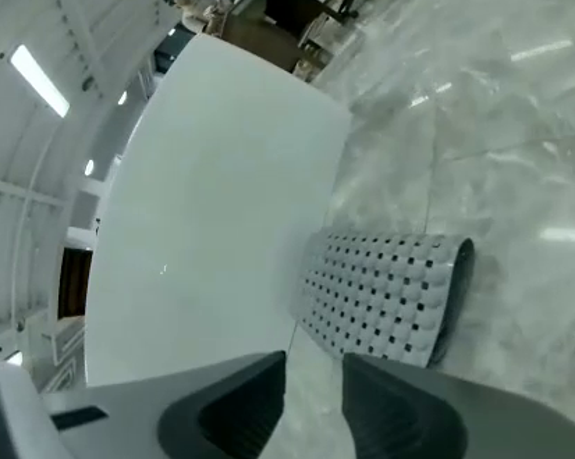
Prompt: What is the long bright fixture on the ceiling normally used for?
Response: Lighting the room

Prompt: Is it more than 15 centimetres from the camera to the mat seen at (394, 296)?
Response: Yes

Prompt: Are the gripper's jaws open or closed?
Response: Open

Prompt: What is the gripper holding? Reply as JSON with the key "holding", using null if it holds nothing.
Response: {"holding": null}

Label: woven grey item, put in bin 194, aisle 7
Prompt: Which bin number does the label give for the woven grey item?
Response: Bin 194

